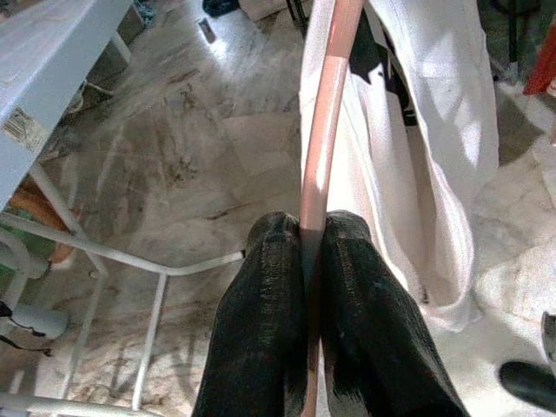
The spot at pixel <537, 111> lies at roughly 1003 mm from the camera.
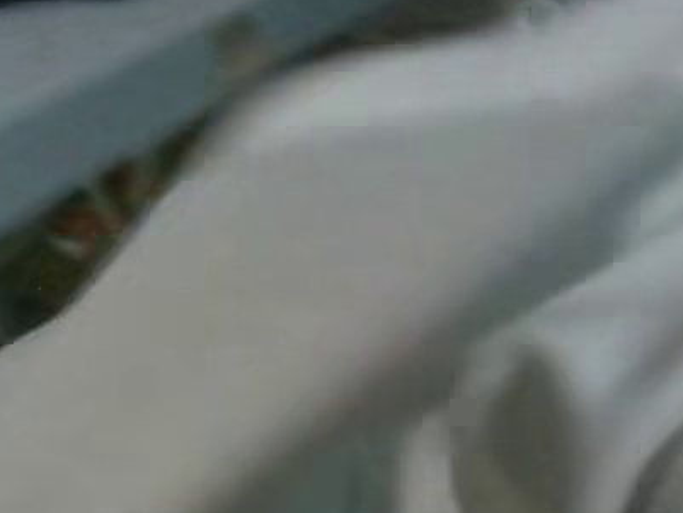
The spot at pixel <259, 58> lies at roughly 396 mm from the camera.
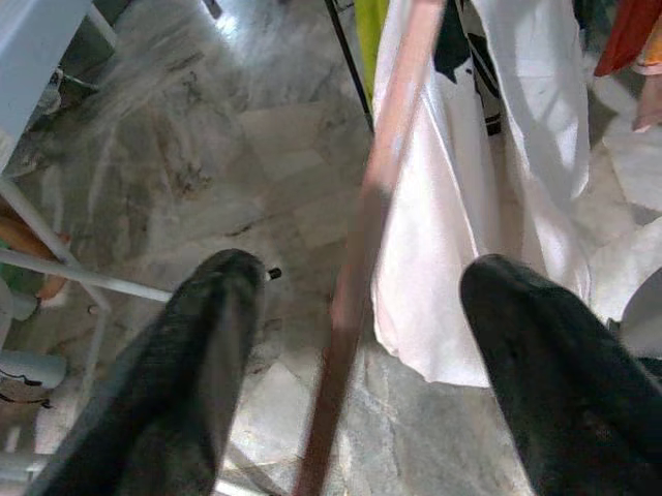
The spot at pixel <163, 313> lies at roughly 71 mm from the camera.
